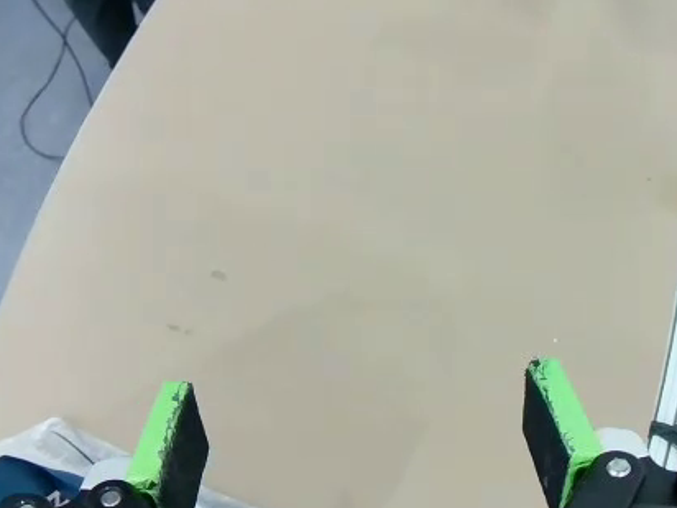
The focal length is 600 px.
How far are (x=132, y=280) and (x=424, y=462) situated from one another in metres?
0.296

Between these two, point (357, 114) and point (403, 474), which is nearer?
point (403, 474)

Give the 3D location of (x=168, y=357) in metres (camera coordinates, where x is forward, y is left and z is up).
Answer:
(0.492, 0.146, -0.089)

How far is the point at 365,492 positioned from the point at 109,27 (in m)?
1.203

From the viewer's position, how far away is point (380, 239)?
51.8cm

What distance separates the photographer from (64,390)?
1.582 ft

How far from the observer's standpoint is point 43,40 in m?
1.570

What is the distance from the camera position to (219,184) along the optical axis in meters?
0.530

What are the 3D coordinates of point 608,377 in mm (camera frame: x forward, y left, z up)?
(485, -239, -112)

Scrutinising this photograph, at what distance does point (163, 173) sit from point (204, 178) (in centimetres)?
4.0

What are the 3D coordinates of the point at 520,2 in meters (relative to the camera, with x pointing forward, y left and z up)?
(0.585, -0.195, 0.272)

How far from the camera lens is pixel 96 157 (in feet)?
1.759

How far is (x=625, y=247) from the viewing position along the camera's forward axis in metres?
0.516

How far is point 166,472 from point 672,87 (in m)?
0.642

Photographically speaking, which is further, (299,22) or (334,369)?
(299,22)

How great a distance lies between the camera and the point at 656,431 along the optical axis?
597 mm

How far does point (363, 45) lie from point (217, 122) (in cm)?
16.4

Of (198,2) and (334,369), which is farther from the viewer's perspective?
(198,2)

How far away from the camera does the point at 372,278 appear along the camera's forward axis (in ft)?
1.672

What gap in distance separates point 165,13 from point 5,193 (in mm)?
1137

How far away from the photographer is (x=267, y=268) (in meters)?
0.511
